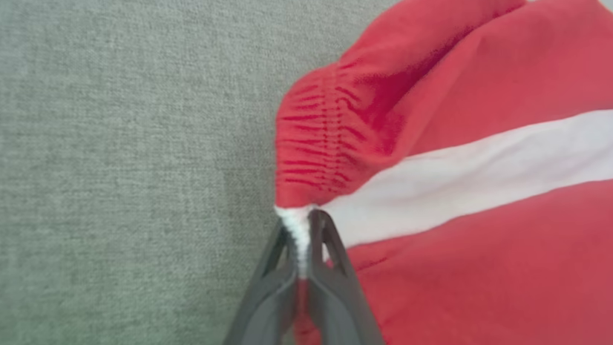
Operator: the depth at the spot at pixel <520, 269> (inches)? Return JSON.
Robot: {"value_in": 5.6}
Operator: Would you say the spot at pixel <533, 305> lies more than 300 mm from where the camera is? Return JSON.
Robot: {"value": false}
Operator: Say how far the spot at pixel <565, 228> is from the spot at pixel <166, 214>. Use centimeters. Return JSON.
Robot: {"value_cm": 16.9}
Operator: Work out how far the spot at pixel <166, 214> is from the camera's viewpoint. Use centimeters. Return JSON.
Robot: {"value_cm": 10.9}
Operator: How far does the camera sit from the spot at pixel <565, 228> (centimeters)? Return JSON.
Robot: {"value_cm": 16.0}
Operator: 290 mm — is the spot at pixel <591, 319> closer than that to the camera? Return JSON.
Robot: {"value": true}
